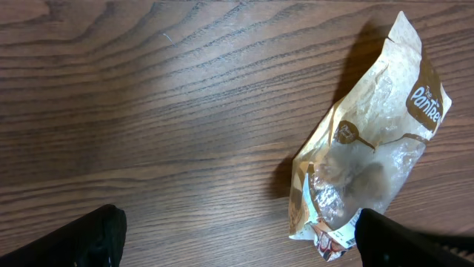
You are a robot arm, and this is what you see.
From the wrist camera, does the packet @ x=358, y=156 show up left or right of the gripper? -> right
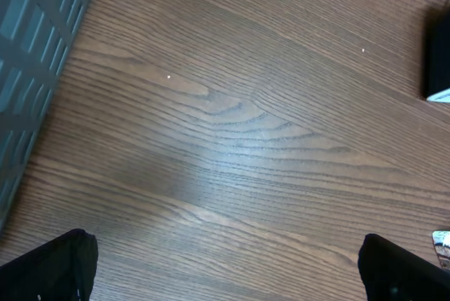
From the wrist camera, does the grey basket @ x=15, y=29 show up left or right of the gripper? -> left
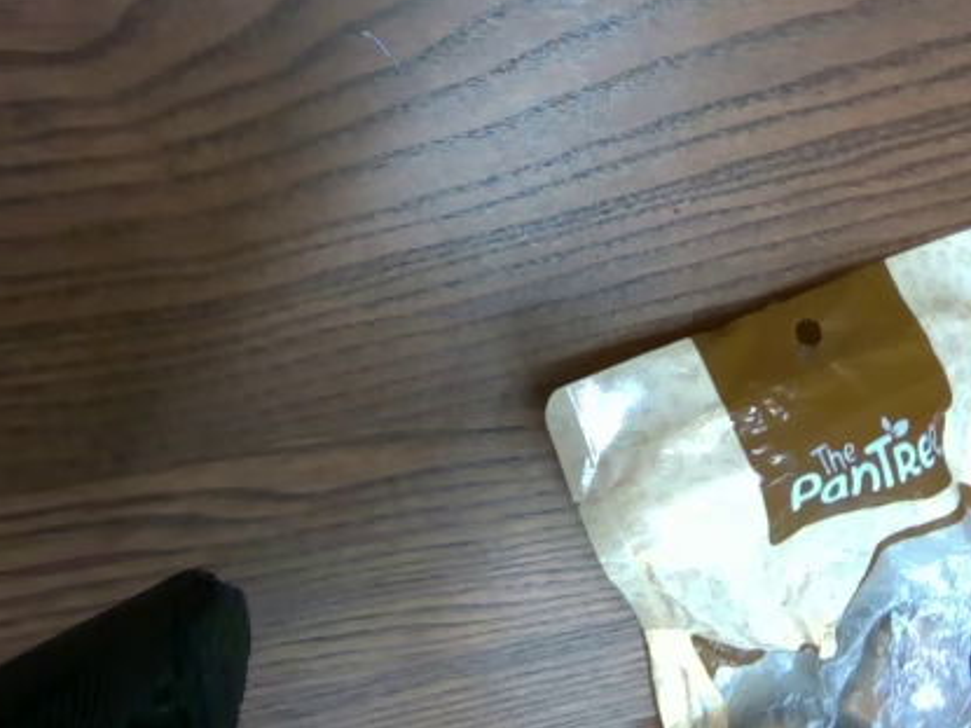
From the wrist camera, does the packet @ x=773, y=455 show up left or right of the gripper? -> right
